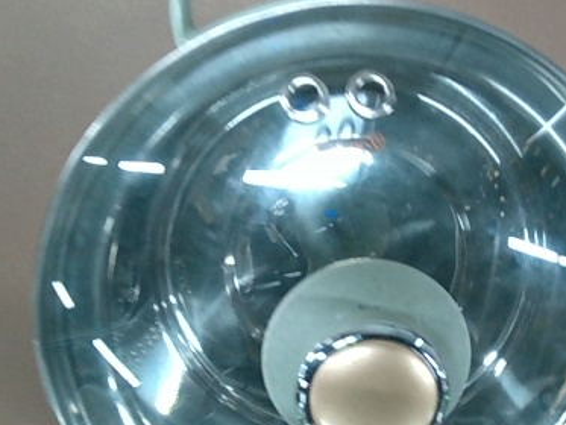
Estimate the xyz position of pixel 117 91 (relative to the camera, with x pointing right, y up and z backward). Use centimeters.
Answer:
(-9.0, 6.6, -34.4)

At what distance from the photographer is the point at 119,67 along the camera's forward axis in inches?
13.48

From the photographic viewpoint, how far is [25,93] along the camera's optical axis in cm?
34.9

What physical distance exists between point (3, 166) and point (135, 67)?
0.094 m

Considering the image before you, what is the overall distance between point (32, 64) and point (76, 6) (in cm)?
4.0

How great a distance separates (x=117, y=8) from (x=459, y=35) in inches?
8.08

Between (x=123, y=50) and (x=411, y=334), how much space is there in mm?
245

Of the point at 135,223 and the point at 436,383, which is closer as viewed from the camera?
the point at 436,383

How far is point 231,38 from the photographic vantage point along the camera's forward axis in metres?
0.211

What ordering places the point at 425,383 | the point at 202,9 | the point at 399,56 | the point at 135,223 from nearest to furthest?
the point at 425,383 < the point at 399,56 < the point at 135,223 < the point at 202,9

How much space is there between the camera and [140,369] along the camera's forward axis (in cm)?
25.3

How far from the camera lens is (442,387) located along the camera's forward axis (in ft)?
0.559

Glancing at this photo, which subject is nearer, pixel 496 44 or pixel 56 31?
pixel 496 44

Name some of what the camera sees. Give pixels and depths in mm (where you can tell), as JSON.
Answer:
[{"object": "round metal knob", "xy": [372, 392], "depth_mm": 170}, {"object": "clear glass lid", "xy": [358, 307]}]

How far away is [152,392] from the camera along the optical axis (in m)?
0.255

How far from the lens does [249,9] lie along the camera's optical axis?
1.089 ft

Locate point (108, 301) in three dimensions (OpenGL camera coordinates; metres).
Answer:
(-0.068, -0.036, -0.244)

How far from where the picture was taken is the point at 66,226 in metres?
0.227
